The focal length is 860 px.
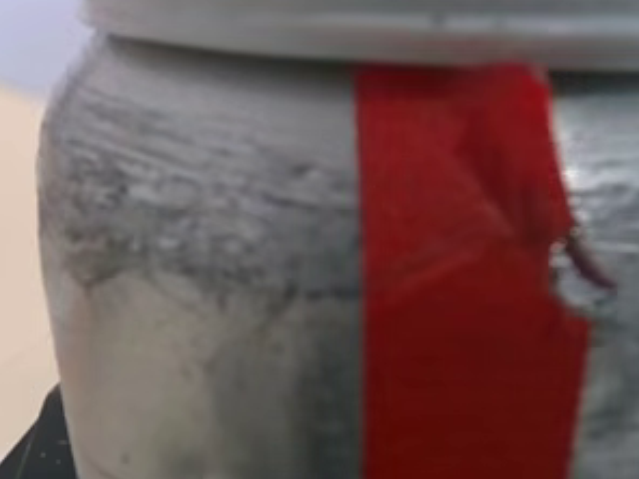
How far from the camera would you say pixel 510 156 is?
56 mm

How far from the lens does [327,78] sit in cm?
5.6

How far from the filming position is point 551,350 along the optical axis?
56 millimetres

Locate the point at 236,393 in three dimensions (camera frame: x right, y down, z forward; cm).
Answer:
(-0.5, 1.0, 5.4)

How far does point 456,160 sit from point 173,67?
0.065 feet

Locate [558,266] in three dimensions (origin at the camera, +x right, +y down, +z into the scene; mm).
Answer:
(15, 2, 56)

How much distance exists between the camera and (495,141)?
0.06 m

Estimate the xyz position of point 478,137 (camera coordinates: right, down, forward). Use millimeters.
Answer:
(10, -6, 56)

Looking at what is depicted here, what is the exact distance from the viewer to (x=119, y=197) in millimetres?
56

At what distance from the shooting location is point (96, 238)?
0.185ft

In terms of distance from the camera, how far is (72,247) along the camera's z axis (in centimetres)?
5.7

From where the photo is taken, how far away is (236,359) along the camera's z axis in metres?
0.05

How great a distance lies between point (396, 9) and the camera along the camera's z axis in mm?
56
